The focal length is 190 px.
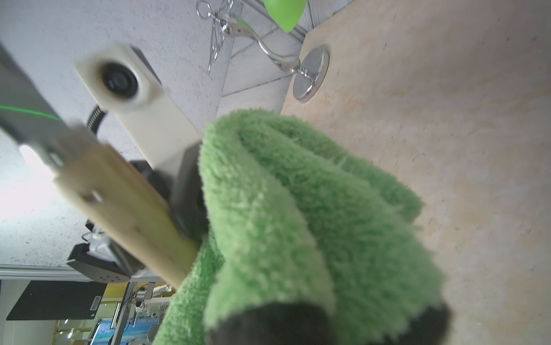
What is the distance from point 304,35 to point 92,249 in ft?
2.686

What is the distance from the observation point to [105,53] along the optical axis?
10.9 cm

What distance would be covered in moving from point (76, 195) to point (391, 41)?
49.4cm

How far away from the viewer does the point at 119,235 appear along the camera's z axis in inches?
2.71

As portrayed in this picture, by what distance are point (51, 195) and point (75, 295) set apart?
1.262 ft

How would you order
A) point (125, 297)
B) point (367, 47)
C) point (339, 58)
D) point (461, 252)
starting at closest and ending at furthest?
point (461, 252) < point (367, 47) < point (339, 58) < point (125, 297)

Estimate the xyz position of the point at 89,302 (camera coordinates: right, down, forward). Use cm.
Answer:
(-69.1, 41.6, 72.8)

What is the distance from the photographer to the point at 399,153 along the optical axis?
0.310m

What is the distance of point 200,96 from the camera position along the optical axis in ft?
2.169

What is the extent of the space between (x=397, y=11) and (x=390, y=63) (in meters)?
0.102

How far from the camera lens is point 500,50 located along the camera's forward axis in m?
0.232

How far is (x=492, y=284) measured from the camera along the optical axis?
0.654 ft

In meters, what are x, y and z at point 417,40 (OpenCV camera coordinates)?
(0.243, -0.223, 0.324)

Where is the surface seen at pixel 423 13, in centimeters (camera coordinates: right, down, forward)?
(25.4, -26.6, 32.5)

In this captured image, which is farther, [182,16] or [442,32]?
[182,16]

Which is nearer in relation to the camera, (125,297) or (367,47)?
(367,47)

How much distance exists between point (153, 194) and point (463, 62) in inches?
15.33

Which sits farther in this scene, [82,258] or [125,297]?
[125,297]

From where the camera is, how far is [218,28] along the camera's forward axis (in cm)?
48.5

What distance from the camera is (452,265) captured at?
22.9cm

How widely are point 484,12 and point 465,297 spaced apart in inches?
13.16

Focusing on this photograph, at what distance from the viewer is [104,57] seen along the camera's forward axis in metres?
0.109

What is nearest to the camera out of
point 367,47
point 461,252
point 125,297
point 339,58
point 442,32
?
point 461,252
